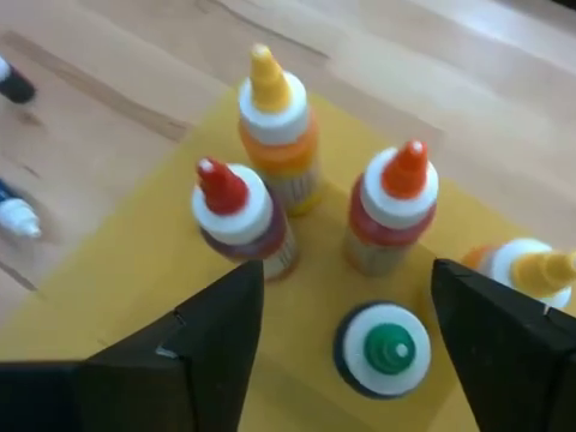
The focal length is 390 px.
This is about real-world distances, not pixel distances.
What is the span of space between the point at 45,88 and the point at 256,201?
0.234m

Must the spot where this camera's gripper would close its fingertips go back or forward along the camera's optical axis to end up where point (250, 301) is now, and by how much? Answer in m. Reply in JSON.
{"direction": "back", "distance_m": 0.024}

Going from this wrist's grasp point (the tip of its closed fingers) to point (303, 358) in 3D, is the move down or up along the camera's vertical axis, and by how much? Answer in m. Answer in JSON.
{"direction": "down", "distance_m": 0.060}

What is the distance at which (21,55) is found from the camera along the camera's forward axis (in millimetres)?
299

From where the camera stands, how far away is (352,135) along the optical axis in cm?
25.2

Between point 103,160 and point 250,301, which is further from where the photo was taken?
point 103,160

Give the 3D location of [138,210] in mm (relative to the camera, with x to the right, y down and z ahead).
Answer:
(-92, -3, 251)

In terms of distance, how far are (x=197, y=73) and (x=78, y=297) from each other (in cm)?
16.4

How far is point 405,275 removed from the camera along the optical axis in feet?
0.725

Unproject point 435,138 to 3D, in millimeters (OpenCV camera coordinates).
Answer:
(96, -50, 246)

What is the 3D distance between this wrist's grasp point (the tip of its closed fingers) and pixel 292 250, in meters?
0.100

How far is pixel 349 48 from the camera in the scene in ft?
0.898

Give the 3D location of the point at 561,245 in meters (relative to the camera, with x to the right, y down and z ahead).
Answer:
(0.161, 0.017, 0.217)

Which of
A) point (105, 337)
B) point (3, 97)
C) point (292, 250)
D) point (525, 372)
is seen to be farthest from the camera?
point (3, 97)

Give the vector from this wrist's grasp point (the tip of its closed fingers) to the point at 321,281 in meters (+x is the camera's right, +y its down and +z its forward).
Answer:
(0.000, 0.020, 0.117)

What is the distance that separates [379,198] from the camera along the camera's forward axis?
136 millimetres

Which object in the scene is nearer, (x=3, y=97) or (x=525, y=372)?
(x=525, y=372)

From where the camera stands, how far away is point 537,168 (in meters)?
0.232

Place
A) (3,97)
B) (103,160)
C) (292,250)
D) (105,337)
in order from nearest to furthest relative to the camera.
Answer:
(292,250) → (105,337) → (103,160) → (3,97)

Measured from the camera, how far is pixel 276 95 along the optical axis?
14.6 centimetres

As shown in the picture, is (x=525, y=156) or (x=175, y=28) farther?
(x=175, y=28)

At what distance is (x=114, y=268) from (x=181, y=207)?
5.3cm

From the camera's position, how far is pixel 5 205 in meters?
0.241

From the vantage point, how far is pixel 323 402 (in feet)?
0.674

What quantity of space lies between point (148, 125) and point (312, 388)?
19.6cm

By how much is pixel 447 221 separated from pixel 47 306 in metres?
0.240

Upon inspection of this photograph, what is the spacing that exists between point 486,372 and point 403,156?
0.216ft
